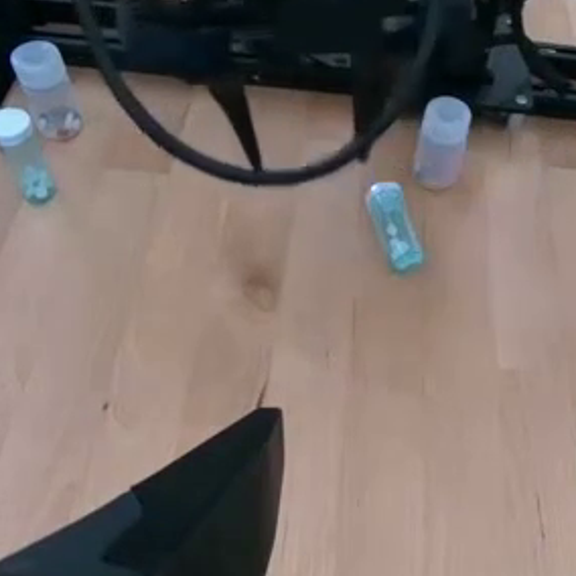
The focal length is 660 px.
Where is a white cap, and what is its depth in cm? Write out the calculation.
Position in the image: (35, 59)
Edges: (29, 41), (47, 88)
Size in the image = √((47 - 29)² + (88 - 41)²) = 50 px
True size ≈ 3.5 cm
Distance from the camera = focal length × true size / size in the image = 660 × 3.5 / 50 = 46.2 cm
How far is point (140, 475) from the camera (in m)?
0.365
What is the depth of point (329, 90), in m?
0.545
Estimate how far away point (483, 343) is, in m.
0.430
